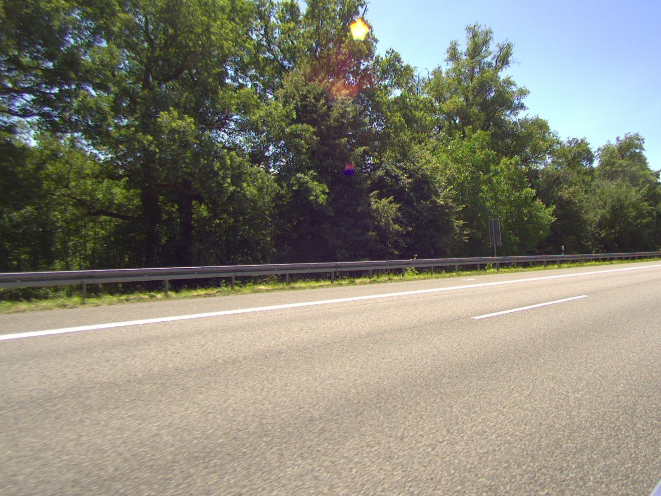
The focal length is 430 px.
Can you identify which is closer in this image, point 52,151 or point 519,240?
point 52,151

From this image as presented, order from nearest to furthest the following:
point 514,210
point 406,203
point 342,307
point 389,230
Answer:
1. point 342,307
2. point 389,230
3. point 406,203
4. point 514,210

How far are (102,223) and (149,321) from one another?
33.3 meters

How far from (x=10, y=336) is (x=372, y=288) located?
940 cm

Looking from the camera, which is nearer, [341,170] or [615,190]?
[341,170]

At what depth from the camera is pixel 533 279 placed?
17233 millimetres

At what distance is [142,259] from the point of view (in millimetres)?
21797

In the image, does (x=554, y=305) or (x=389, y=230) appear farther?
(x=389, y=230)

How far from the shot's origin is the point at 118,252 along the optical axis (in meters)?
24.2

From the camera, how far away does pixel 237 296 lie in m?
11.7

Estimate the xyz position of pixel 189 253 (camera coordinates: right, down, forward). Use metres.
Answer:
(-7.02, 0.26, 21.74)

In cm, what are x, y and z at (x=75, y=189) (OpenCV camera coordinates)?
(-1571, -349, 2723)

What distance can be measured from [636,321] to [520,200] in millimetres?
32457

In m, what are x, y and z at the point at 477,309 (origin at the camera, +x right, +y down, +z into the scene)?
(3.24, 1.31, 9.28)

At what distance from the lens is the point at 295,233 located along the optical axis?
87.5 feet

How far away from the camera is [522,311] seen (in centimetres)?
907

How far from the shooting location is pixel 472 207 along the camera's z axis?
32.1 m

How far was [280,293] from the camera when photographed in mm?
12503

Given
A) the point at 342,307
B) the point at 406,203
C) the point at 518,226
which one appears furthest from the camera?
the point at 518,226

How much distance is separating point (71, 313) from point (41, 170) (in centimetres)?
2448

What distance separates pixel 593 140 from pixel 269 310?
74.6m

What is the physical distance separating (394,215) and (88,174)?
2007 centimetres

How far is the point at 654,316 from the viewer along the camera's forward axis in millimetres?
8324
